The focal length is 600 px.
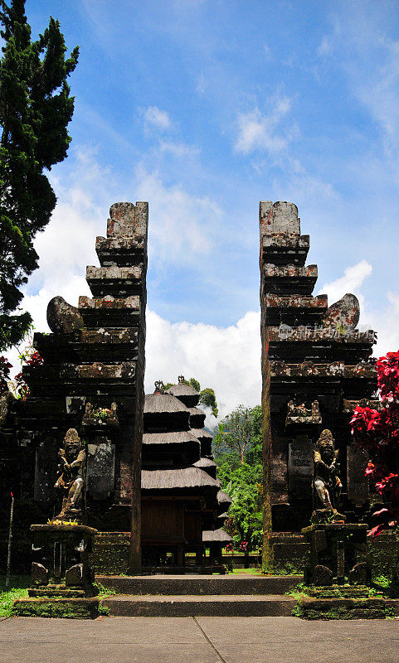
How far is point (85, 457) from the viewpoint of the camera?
7914mm

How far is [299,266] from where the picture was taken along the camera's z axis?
996cm

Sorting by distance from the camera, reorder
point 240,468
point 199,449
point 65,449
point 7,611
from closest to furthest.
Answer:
point 7,611
point 65,449
point 199,449
point 240,468

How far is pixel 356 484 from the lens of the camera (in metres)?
8.62

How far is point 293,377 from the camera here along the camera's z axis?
29.0 ft

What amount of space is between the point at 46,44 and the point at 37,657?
605 inches

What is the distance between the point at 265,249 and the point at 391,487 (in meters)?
4.62

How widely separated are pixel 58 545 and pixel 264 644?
3.33 m

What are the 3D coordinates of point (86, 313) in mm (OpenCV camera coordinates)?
(-1790, -283, 9445)

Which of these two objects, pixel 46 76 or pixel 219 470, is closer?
pixel 46 76

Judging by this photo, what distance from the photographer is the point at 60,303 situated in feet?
31.3

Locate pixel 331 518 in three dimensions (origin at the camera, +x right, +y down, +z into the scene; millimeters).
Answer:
(1512, 2144, 6824)

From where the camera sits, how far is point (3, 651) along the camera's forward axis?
3.99m

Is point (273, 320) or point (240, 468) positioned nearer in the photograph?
point (273, 320)

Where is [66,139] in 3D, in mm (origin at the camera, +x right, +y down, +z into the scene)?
(-3347, -4843, 15016)

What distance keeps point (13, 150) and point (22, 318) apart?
4021mm

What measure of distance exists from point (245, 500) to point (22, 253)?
24636mm

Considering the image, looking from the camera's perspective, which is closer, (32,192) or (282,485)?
(282,485)

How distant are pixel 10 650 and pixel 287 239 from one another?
7519 millimetres

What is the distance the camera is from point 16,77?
44.4 feet

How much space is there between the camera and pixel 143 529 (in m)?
17.3

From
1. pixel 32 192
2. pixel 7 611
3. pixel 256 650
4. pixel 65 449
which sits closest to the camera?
pixel 256 650

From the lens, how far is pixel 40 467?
29.9 ft
